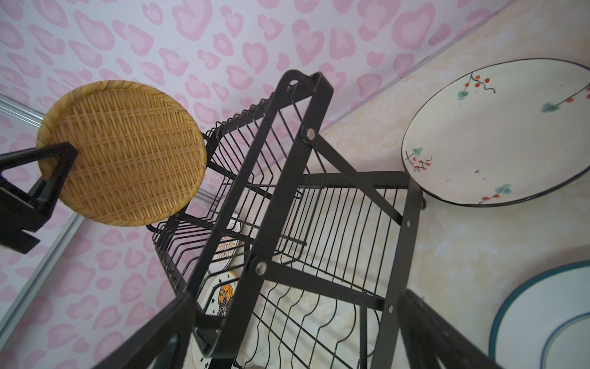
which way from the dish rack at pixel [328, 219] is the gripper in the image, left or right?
left
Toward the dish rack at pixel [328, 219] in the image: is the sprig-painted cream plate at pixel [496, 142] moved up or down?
down
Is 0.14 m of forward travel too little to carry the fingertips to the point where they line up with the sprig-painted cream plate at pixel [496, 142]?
Yes
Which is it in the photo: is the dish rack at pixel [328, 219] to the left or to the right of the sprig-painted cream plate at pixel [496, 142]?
left
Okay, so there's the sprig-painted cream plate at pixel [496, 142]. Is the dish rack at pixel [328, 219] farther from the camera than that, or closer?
farther
